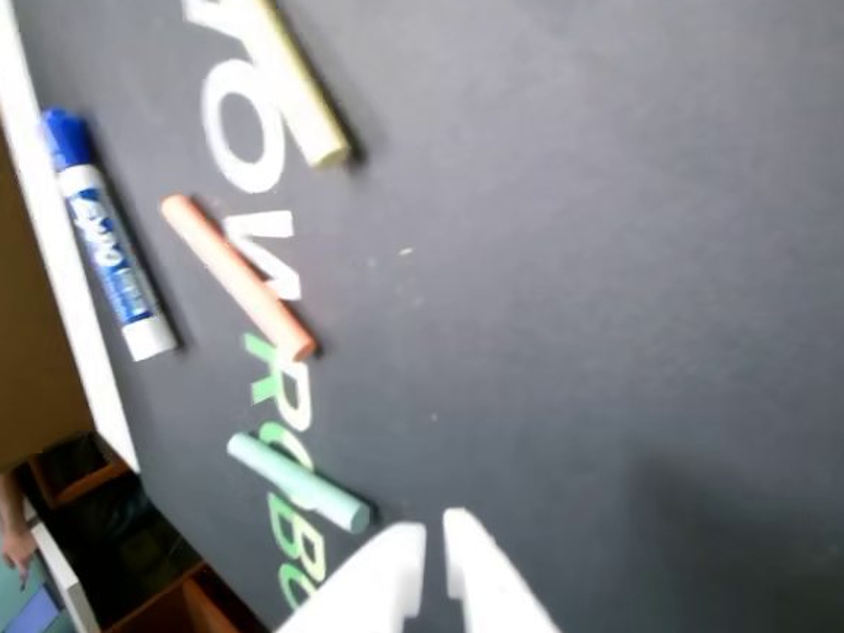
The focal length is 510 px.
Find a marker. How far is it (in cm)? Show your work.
Location: (104, 234)
Edges: (52, 109), (155, 355)
Size in the image = √((155 - 52)² + (355 - 109)²) = 267 px
Real size ≈ 11.9 cm
Depth = focal length · real size / size in the image = 510 · 11.9 / 267 = 22.7 cm
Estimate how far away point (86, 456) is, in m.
1.503
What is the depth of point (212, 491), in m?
0.284
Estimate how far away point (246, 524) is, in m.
0.267
